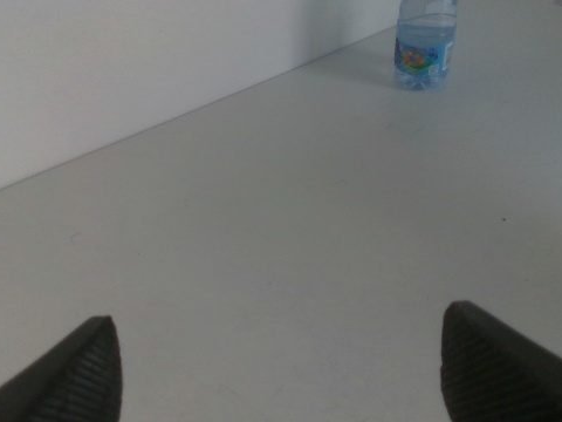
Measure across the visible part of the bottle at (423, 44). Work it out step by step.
Actual span: about 6.5 cm
Opposite edges: (394, 42), (451, 46)
Span in the image = sqrt((451 - 394)^2 + (46 - 42)^2) = 57 px
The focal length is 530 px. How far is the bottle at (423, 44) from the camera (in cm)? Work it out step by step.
Depth = focal length * actual span / span in the image = 530 * 6.5 / 57 = 60.4 cm
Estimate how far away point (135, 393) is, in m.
0.413
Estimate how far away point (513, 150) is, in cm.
55.3
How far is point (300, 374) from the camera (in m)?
0.408
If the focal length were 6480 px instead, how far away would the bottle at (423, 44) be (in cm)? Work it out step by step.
Depth = focal length * actual span / span in the image = 6480 * 6.5 / 57 = 738.9 cm
